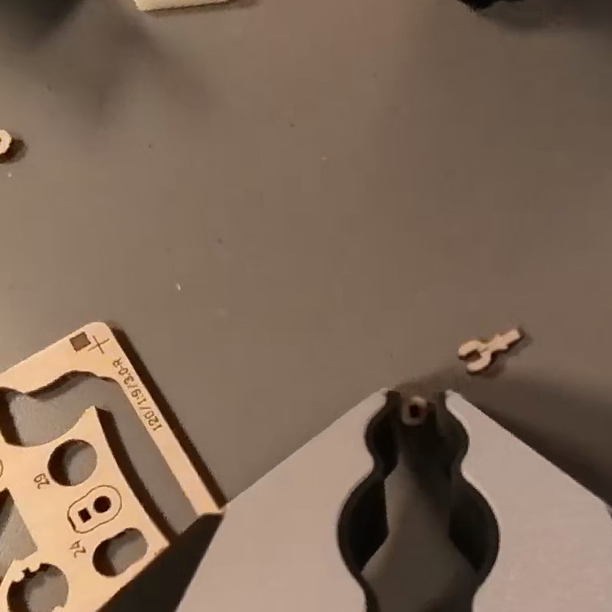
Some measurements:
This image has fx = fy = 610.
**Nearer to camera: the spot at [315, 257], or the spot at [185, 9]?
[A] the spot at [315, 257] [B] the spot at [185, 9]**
[A] the spot at [315, 257]

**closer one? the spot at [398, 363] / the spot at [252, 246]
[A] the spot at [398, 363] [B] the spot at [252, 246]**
[A] the spot at [398, 363]

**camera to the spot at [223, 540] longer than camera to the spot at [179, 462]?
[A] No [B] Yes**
[A] No

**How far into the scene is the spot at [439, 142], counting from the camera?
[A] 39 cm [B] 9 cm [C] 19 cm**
[C] 19 cm

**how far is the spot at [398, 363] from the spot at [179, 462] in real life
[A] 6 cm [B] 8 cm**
[A] 6 cm

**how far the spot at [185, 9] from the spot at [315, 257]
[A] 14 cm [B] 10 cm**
[B] 10 cm

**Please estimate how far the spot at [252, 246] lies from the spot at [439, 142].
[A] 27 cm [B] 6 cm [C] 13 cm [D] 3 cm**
[B] 6 cm

